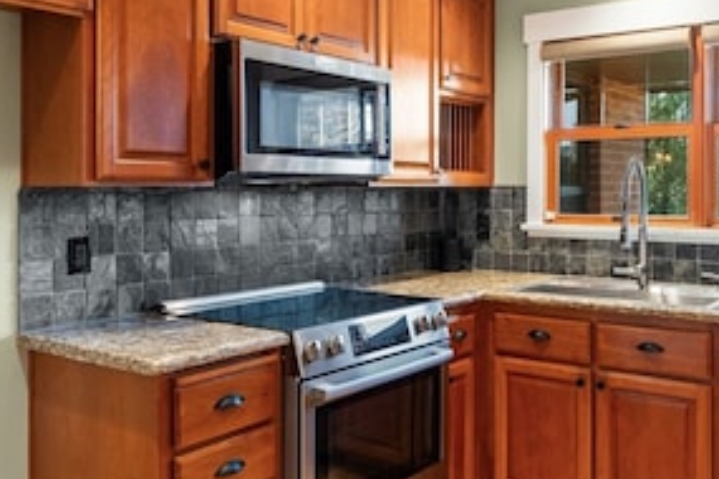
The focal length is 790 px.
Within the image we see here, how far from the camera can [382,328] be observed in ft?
8.29

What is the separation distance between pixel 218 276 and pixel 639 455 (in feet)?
5.32

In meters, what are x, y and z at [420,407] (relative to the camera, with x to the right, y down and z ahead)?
(0.22, 0.56, 2.73)

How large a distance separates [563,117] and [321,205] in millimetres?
1268

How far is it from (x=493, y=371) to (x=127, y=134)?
1654 mm

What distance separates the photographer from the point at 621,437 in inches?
110

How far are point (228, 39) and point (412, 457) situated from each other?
4.92 feet

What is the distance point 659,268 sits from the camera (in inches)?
129

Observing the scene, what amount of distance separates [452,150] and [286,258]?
3.60 ft

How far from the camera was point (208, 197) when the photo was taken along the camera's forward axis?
2875 mm

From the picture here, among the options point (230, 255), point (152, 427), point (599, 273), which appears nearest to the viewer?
point (152, 427)

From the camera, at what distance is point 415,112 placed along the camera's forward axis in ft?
10.9

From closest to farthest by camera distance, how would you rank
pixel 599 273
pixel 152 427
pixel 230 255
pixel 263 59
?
pixel 152 427 < pixel 263 59 < pixel 230 255 < pixel 599 273

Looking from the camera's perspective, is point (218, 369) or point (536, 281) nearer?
point (218, 369)

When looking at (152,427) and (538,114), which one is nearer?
(152,427)

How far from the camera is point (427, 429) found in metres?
2.77

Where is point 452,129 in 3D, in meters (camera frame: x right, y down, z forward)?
(0.47, -0.54, 3.83)

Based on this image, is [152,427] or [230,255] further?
[230,255]

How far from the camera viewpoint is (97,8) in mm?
2204

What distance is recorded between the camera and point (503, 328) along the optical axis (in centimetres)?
307

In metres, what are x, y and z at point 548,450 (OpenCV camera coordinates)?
(0.72, 0.79, 2.99)

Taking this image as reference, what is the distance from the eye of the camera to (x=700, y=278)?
3.17 m

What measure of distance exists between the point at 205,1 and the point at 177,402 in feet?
3.97
